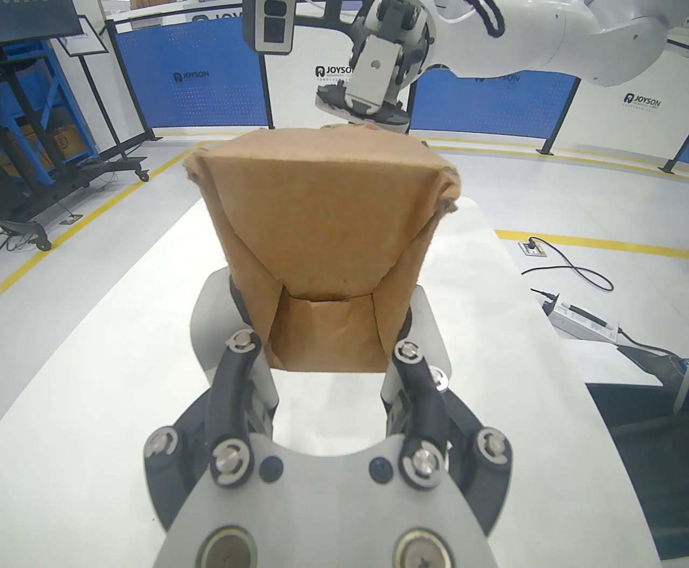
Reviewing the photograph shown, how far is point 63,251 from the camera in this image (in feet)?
4.642

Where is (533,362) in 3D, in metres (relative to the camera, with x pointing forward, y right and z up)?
(0.288, 0.237, -0.085)

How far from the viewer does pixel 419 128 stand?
2.677 metres

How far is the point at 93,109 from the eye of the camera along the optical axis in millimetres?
2215

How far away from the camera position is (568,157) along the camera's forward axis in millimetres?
2486

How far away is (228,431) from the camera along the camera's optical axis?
6.4 cm

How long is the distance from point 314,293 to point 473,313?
1.036ft

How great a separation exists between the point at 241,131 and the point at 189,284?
3153mm

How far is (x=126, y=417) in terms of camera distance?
0.758 feet

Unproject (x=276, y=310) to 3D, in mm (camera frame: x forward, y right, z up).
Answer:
(98, -20, -8)

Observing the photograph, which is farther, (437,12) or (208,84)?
(208,84)

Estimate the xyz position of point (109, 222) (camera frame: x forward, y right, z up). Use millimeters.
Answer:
(1638, -1459, 441)

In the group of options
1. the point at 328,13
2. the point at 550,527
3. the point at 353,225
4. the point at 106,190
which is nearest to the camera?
the point at 353,225

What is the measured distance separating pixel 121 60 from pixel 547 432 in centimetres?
409.5

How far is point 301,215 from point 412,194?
30mm

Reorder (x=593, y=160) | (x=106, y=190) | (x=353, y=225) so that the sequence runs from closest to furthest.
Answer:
1. (x=353, y=225)
2. (x=106, y=190)
3. (x=593, y=160)

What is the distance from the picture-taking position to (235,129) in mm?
2831

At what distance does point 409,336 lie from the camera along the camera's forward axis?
0.095m

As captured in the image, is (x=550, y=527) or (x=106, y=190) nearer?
(x=550, y=527)

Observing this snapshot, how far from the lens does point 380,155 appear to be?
2.57 inches

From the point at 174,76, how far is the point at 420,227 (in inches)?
143.80

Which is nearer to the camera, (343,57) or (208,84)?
(343,57)

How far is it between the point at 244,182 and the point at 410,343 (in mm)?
72
